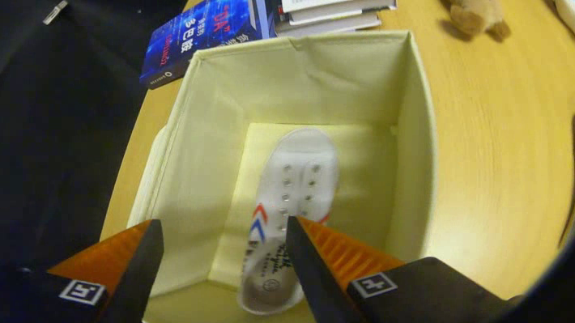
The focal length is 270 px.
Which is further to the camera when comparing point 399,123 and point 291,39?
point 399,123

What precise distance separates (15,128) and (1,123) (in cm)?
5.0

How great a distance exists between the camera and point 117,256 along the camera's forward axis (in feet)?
0.313

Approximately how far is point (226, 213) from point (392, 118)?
0.784 ft

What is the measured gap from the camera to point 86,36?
57.5cm

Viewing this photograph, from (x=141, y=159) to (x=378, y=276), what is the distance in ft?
1.482

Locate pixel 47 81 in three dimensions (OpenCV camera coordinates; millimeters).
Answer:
(-672, -239, 492)

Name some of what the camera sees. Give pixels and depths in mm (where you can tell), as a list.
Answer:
- black cloth wall (23,21): 355 mm
- light wooden table (500,143)
- blue book (198,32): 404 mm

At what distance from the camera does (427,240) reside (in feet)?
0.439

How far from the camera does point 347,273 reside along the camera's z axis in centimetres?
10.0

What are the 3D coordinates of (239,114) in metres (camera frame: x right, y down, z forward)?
(-0.058, -0.065, 0.313)

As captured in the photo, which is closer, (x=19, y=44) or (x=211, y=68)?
(x=211, y=68)

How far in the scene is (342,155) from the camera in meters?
0.318

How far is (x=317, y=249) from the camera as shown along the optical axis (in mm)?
122

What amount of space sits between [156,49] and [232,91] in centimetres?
34.3

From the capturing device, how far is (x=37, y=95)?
472 mm

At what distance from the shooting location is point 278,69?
226 millimetres

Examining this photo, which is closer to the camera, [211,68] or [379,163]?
[211,68]
